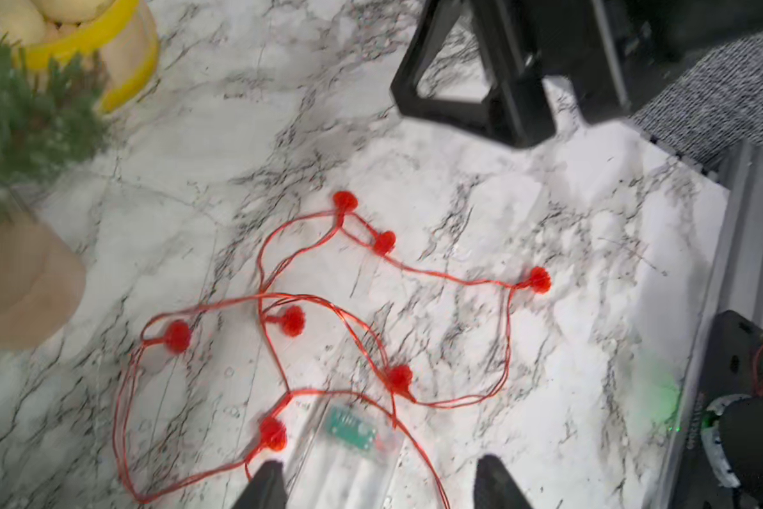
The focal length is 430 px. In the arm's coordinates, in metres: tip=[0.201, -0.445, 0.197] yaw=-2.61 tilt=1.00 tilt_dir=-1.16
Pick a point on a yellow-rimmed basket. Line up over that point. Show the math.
Yellow-rimmed basket: at (116, 39)
Going straight down, the gripper lands at: (316, 489)
Offset right in the picture ≈ -0.164 m
Offset up in the picture ≈ 0.267 m
Picture right, in the arm's axes = (cos(yaw), sin(yaw)) = (cos(-2.61), sin(-2.61)) = (-0.862, -0.507)
Picture up, in the arm's axes = (-sin(yaw), cos(yaw)) = (0.507, -0.862)
Move = offset right × picture right + offset up × picture up = -0.164 × (-0.862, -0.507) + 0.267 × (0.507, -0.862) = (0.277, -0.147) m
Goal = tip + move = (0.201, -0.445) + (0.277, -0.147) = (0.478, -0.592) m
Length of the move = √(0.277² + (-0.147)²) = 0.314 m
Lined up before the move (within 0.02 m)? 0.314 ≥ 0.02, so no
